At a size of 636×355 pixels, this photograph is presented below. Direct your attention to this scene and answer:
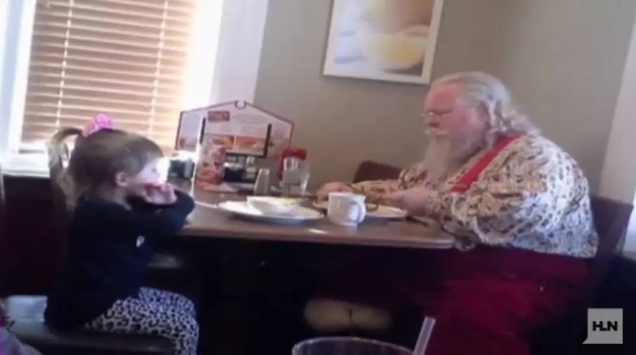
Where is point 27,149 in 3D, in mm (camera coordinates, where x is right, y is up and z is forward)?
(-962, 94, 2949)

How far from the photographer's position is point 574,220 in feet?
8.64

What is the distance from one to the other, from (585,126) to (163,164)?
1518 millimetres

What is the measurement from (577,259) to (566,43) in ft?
3.02

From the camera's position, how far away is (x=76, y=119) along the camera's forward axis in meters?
3.00

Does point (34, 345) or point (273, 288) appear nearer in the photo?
point (34, 345)

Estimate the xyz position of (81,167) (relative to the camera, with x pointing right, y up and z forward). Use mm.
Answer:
(-570, 24, 2148)

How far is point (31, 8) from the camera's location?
284cm

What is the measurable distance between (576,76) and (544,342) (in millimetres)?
1051

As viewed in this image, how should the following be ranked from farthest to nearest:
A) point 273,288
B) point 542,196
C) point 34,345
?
point 273,288, point 542,196, point 34,345

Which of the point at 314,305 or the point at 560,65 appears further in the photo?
the point at 560,65

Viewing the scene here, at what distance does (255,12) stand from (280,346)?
1145 millimetres

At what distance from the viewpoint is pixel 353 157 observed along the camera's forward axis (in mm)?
3236

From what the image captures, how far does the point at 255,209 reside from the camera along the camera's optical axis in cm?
235

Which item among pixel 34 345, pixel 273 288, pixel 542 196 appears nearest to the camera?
pixel 34 345

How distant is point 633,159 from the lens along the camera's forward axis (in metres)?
3.00

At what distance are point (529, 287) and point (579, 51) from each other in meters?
1.04

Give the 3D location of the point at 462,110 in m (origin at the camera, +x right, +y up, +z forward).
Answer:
(0.45, 0.21, 2.76)

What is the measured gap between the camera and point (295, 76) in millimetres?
3102

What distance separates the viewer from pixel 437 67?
10.6 ft

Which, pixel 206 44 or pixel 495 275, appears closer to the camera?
pixel 495 275

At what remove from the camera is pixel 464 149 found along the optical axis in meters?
2.79

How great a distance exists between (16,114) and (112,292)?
1.04m
